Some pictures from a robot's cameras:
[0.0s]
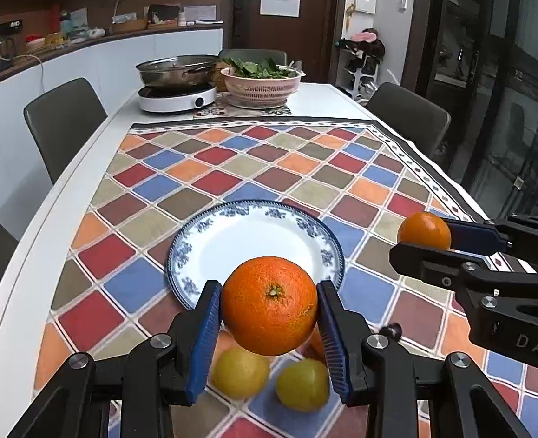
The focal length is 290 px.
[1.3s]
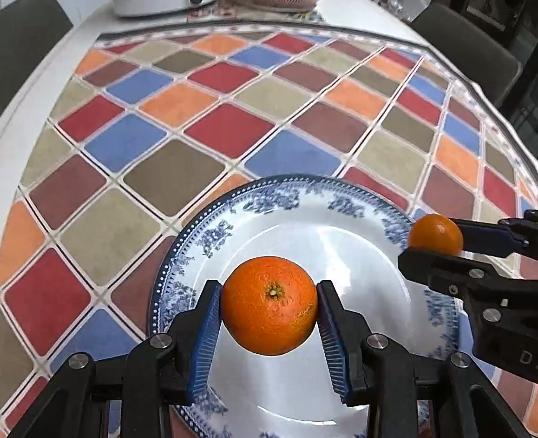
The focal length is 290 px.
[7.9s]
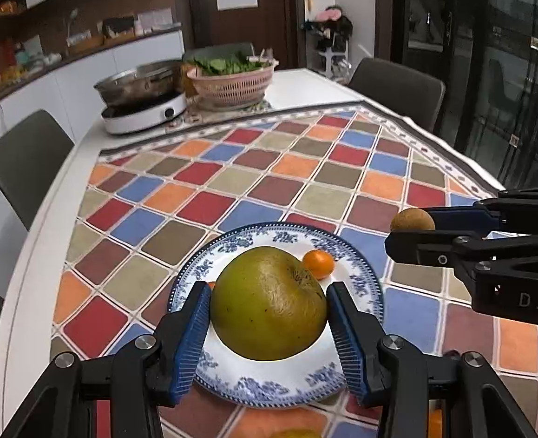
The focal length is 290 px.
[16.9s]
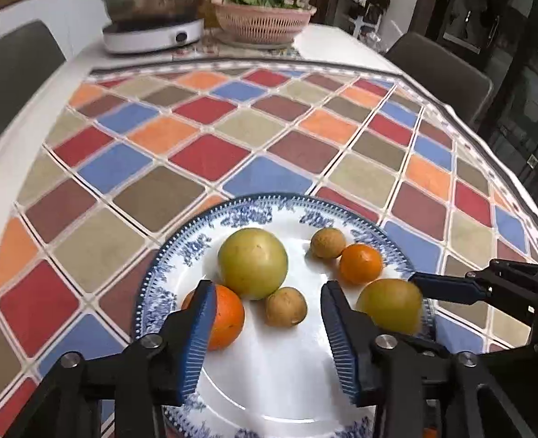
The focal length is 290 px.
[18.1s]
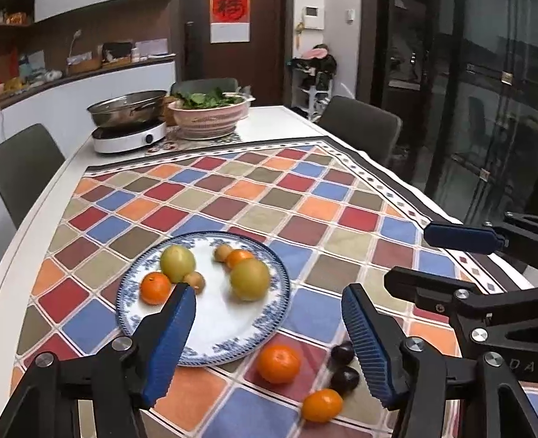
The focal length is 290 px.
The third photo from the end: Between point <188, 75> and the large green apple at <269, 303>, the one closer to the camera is the large green apple at <269, 303>.
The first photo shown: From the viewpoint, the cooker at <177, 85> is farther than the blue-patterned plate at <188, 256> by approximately 0.38 metres.
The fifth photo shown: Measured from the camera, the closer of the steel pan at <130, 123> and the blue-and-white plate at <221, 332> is the blue-and-white plate.
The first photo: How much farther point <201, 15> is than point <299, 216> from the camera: 1.23 metres.
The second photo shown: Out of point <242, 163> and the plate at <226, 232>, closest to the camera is the plate at <226, 232>.
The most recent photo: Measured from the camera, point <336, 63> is 1.99 metres away.
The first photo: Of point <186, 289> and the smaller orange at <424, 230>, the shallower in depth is the smaller orange at <424, 230>.
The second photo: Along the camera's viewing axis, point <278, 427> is 0.14 metres out.
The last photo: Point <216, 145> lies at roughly 0.79 metres from the camera.
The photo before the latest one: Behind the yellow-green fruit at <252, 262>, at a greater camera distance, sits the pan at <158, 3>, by 0.24 metres.
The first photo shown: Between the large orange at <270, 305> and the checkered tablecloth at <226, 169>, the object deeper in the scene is the checkered tablecloth.
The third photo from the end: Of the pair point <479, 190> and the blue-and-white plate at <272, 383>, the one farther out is point <479, 190>.
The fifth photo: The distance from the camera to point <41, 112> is 1.22 metres.
